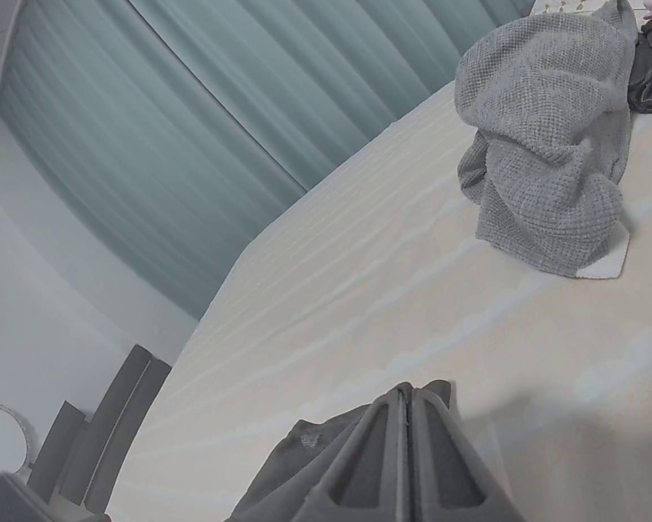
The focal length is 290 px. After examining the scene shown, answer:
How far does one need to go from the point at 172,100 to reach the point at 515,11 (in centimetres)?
161.7

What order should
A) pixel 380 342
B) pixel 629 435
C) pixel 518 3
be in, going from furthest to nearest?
pixel 518 3 > pixel 380 342 > pixel 629 435

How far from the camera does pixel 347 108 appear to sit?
114.3cm

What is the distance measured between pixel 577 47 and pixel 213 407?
605 millimetres

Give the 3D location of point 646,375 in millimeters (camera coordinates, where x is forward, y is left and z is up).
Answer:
(73, -135, -55)

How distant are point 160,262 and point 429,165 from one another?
217.5 centimetres

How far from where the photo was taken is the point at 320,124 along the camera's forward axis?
121.3 centimetres

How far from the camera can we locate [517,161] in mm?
149

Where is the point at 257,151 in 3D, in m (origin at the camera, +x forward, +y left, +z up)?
(1.365, 0.345, 0.517)

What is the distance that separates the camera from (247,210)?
1611mm

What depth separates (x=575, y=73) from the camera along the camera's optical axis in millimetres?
135

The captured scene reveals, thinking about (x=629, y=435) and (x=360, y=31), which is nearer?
(x=629, y=435)

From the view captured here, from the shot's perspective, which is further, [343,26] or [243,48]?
[243,48]

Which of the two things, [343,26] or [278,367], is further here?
[343,26]

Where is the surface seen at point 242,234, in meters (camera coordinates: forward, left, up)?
(1.734, 0.498, 0.152)

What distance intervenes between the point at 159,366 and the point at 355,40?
2.40 metres

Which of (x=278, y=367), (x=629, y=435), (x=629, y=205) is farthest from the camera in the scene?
(x=278, y=367)

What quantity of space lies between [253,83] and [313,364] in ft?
4.10

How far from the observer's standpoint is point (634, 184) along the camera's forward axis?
12.4 cm

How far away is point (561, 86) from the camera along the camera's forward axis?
0.425ft

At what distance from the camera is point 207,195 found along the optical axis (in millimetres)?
1601

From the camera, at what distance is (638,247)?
104 mm

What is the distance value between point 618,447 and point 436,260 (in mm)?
200
